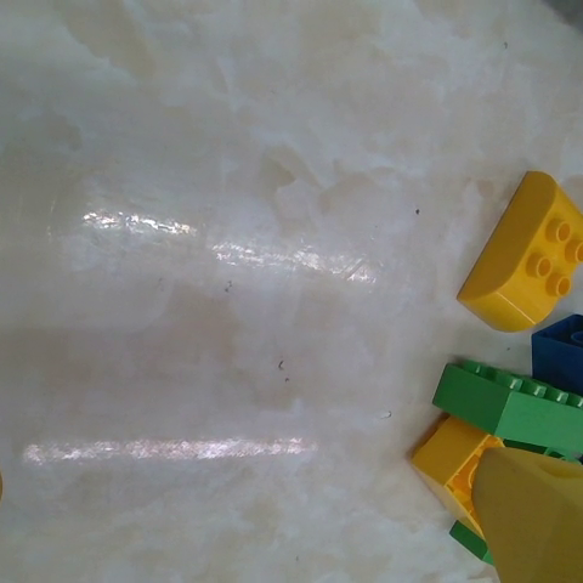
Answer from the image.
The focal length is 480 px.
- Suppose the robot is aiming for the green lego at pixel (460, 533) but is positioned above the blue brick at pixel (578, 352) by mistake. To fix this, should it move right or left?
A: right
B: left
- B
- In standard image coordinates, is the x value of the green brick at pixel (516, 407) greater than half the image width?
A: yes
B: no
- A
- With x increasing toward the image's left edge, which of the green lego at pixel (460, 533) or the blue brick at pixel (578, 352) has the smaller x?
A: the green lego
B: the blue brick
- B
